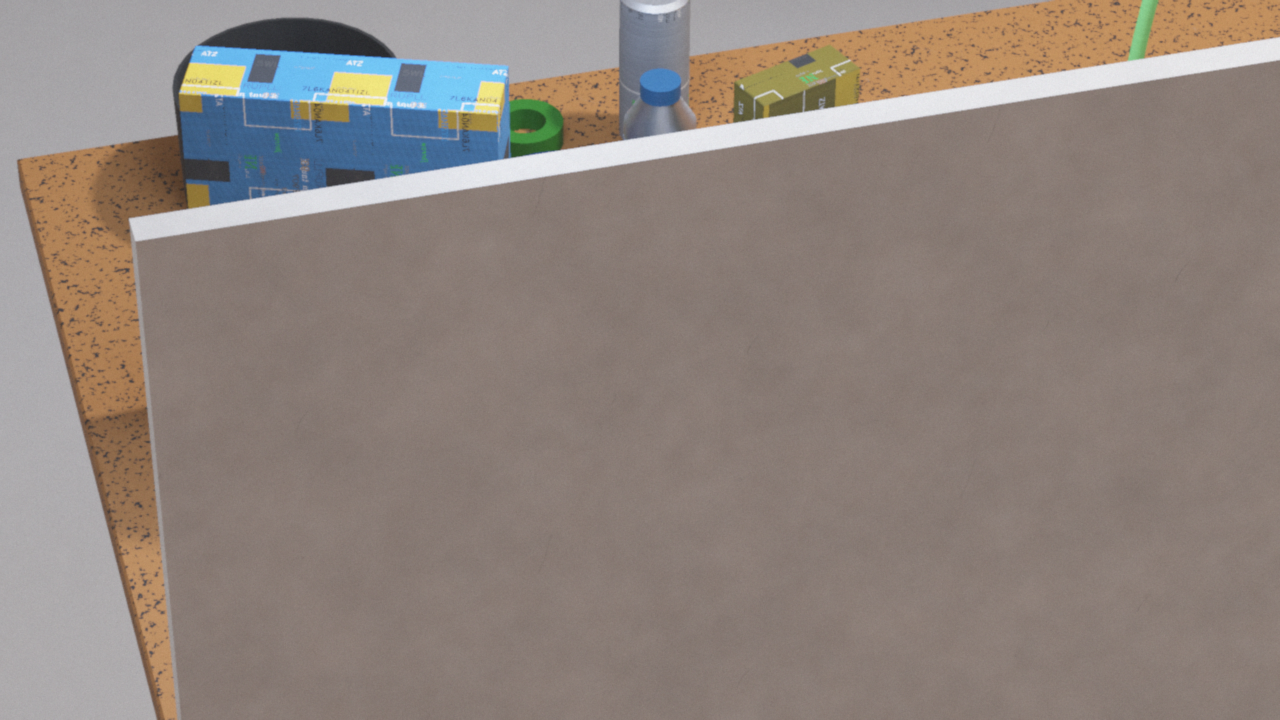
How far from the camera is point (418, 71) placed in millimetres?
2551

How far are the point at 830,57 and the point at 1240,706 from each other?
0.597m

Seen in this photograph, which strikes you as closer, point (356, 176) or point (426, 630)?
point (426, 630)

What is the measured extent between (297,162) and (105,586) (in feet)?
4.596

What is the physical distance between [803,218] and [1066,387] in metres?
0.225

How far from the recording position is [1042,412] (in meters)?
2.268

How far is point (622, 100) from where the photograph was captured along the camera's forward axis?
296.8 centimetres

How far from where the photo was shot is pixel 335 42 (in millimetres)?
2960

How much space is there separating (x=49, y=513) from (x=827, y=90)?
142.7cm

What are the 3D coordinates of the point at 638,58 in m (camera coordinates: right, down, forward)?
(-0.001, -0.225, 2.929)

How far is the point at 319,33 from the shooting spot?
296.0cm

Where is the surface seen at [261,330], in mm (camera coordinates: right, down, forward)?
(-201, -16, 2077)

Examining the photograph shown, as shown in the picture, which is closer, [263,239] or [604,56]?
[263,239]

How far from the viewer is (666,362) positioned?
2167 mm

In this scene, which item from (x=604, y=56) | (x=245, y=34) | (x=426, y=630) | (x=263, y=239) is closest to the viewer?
(x=263, y=239)

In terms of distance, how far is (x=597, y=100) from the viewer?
3039mm

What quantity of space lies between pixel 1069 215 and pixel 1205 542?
289mm

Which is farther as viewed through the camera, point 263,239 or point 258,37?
point 258,37

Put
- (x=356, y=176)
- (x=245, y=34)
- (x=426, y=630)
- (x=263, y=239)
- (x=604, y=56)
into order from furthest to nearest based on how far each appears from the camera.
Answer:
(x=604, y=56) → (x=245, y=34) → (x=356, y=176) → (x=426, y=630) → (x=263, y=239)

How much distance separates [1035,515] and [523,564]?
314 mm

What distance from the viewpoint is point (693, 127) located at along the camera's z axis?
2868 mm

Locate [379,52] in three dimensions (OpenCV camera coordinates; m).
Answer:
(-0.195, -0.230, 2.934)

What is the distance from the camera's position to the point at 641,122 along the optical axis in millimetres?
2858
